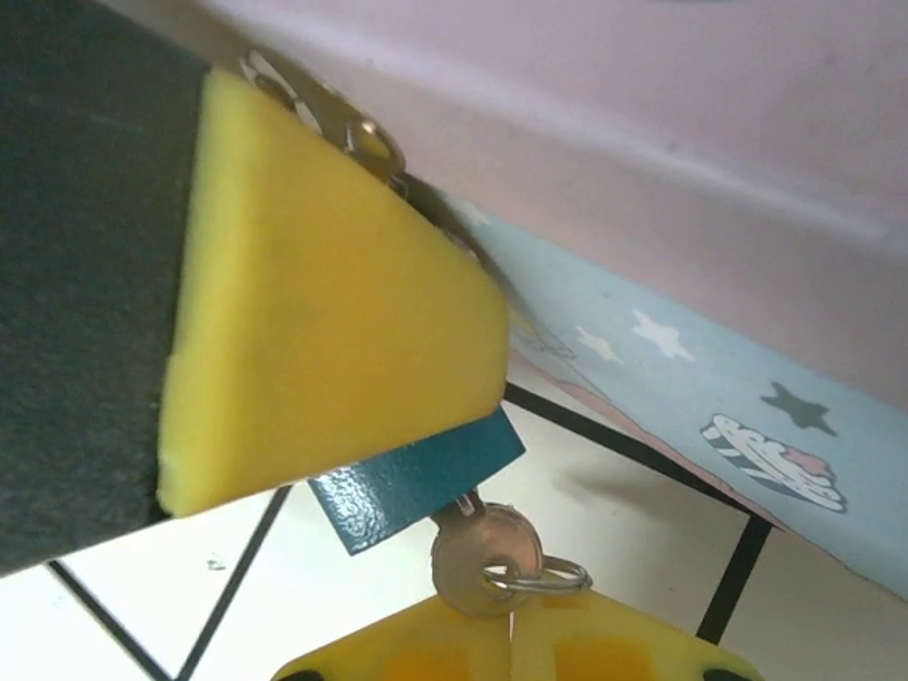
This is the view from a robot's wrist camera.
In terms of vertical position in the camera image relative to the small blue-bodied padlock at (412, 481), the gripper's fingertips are further down.
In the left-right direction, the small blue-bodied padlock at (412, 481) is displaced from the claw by 0.5 inches to the left.
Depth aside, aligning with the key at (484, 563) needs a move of 0.1 inches to the left and 0.6 inches up.
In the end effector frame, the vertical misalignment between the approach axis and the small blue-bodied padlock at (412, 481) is 1.1 inches up.
